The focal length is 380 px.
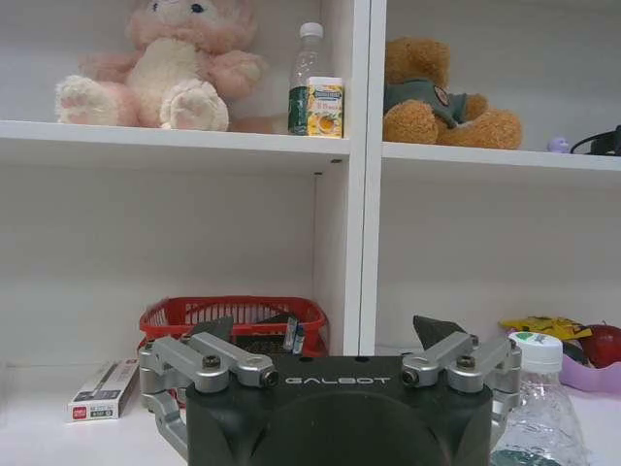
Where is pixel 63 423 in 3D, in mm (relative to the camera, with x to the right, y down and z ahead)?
(-290, 223, 448)

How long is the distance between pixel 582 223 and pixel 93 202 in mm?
901

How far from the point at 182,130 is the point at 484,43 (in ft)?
1.97

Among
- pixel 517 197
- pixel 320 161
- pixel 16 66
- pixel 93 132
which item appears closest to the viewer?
pixel 93 132

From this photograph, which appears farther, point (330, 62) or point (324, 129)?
point (330, 62)

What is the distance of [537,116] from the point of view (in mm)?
721

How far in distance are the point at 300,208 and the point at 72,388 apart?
43.9 centimetres

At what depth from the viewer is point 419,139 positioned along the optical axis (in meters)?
0.45

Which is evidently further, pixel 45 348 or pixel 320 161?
pixel 45 348

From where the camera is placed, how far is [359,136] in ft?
1.41

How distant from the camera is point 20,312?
0.61 m

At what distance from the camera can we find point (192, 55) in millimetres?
512

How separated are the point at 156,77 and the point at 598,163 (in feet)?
1.89

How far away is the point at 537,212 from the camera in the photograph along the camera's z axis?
28.63 inches

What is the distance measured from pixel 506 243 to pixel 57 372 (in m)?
0.81

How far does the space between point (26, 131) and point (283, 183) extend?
369 mm

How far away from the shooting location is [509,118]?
1.626 feet

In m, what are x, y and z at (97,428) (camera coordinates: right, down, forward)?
(-0.245, 0.225, 0.440)

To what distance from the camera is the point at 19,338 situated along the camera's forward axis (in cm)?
60.8

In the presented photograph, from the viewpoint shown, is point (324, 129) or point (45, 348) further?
point (45, 348)

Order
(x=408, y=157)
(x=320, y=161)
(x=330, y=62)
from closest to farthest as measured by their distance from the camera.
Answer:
(x=408, y=157) < (x=320, y=161) < (x=330, y=62)

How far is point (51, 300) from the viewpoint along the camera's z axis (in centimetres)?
61.2

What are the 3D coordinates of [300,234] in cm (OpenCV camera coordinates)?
(-1.1, -0.4, 66.6)
